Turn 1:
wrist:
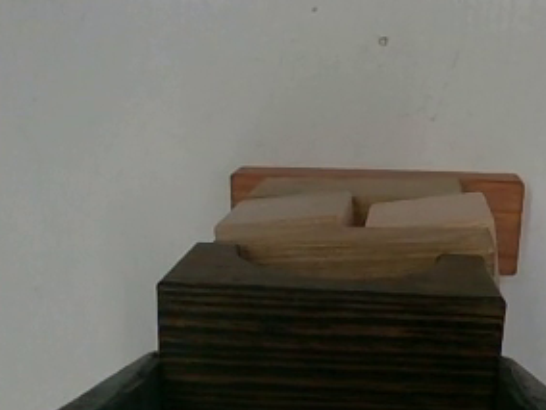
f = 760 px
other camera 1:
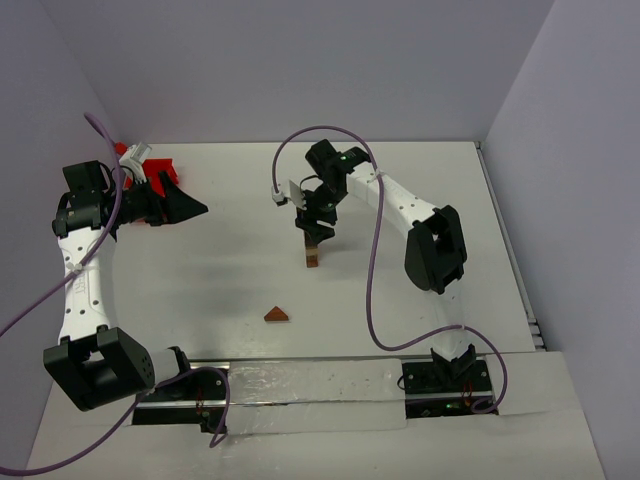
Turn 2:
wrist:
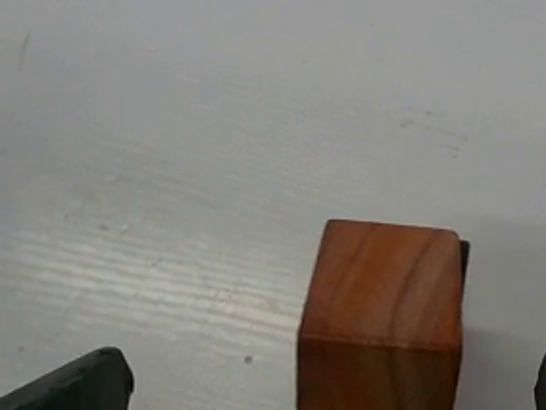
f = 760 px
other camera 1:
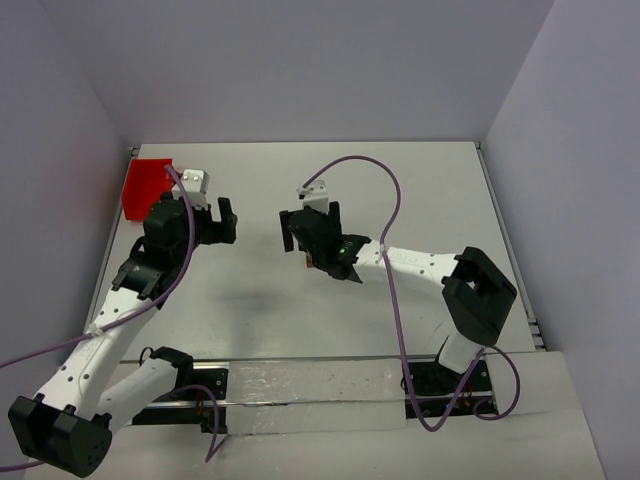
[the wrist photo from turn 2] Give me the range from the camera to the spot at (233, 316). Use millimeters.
286 mm.
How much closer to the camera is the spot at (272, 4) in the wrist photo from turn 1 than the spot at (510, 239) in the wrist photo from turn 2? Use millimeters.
43 mm.
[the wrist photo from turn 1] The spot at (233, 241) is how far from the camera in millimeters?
162 mm.
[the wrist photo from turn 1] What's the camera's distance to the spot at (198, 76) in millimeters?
245 mm.
